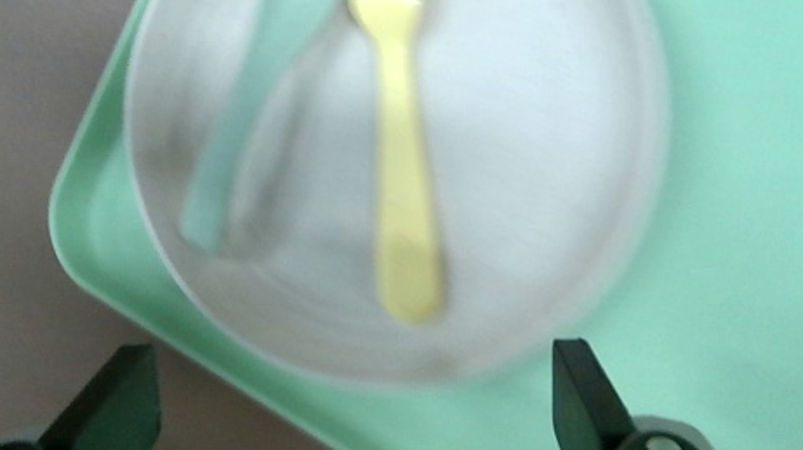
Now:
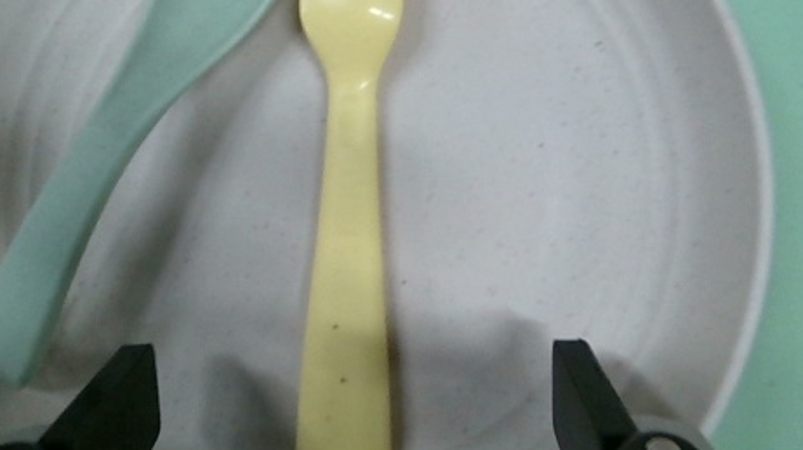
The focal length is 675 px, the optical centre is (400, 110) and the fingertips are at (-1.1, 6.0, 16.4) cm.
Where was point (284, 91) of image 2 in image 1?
[348, 57]
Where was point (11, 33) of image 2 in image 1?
[175, 41]
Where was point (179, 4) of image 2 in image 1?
[277, 11]
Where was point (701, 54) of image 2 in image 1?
[622, 7]
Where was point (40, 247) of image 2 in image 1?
[214, 168]
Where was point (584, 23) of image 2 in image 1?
out of view
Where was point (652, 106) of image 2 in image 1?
[594, 45]
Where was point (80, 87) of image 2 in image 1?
[221, 70]
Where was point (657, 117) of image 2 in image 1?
[597, 51]
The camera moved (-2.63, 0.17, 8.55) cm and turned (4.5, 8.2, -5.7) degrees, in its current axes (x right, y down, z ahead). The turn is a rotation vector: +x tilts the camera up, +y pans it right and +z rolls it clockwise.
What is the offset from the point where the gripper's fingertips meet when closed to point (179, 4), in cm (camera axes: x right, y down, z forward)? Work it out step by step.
Same point in image 1: (277, 11)
Lens distortion: small
With the camera's turn undone = (277, 11) rotated by (-4.5, -8.2, 5.7) degrees = (184, 45)
Shift in y = 45 - 4 = 41 px
Pixels from centre = 45 - 110 = -65 px
Depth = (focal length × move down - pixels from centre × move ahead) / shift = (675 × 0.17 - (-65) × 8.55) / 41 = (114.75 - (-555.75)) / 41 = 670.5 / 41 = 16.4 cm
Right of the camera = (x - centre x) × depth / focal length = (179 - 400) × 16.4 / 675 = -5.4 cm
Down from the camera = (y - centre y) × depth / focal length = (4 - 110) × 16.4 / 675 = -2.6 cm
From the fingertips = (right, down, depth) - fingertips = (-5.4, -2.6, 16.4) - (-1.1, 6.0, 16.4) = (-4.3, -8.6, 0.0) cm
Between the fingers? no
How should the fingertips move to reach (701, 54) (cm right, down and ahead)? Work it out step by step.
Same point in image 1: (622, 7)
Lens distortion: small
With the camera's turn undone = (622, 7) rotated by (-4.5, -8.2, 5.7) degrees = (524, 80)
Shift in x = 524 - 701 = -177 px
Pixels from centre = 524 - 400 = 124 px
Depth = (focal length × move right - pixels from centre × move ahead) / shift = (675 × (-2.63) - 124 × 8.55) / (-177) = (-1775.25 - 1060.2) / (-177) = -2835.45 / (-177) = 16.0 cm
Right of the camera = (x - centre x) × depth / focal length = (701 - 400) × 16.0 / 675 = 7.1 cm
Down from the camera = (y - centre y) × depth / focal length = (54 - 110) × 16.0 / 675 = -1.3 cm
From the fingertips = (right, down, depth) - fingertips = (7.1, -1.3, 16.0) - (-1.1, 6.0, 16.4) = (8.2, -7.3, -0.4) cm
Between the fingers? no
